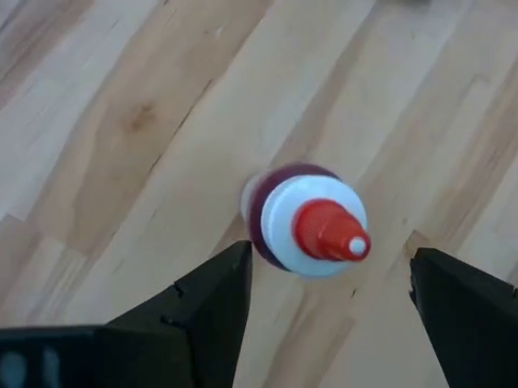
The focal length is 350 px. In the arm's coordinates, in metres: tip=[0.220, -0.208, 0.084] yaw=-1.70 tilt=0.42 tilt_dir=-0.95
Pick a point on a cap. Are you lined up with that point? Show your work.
Cap: at (330, 236)
Going straight down, the gripper lands at: (276, 225)
Offset right in the image: about -0.013 m, after correcting for the viewing angle (in raw pixels, the point is right of the landing spot)
Offset up in the image: about 0.013 m, after correcting for the viewing angle (in raw pixels, the point is below the landing spot)
Image right, in the arm's axes = (cos(yaw), sin(yaw)) = (cos(-1.70), sin(-1.70)) = (-0.129, -0.992)
Image up, in the arm's axes = (-sin(yaw), cos(yaw)) = (0.992, -0.129)
Move = offset right * image right + offset up * image up = -0.013 * (-0.129, -0.992) + 0.013 * (0.992, -0.129) = (0.015, 0.011) m
New position = tip + move = (0.220, -0.208) + (0.015, 0.011) = (0.235, -0.197) m
Distance to move = sqrt(0.015^2 + 0.011^2) = 0.019 m
Lined up (within 0.02 m)? 0.019 < 0.02, so yes
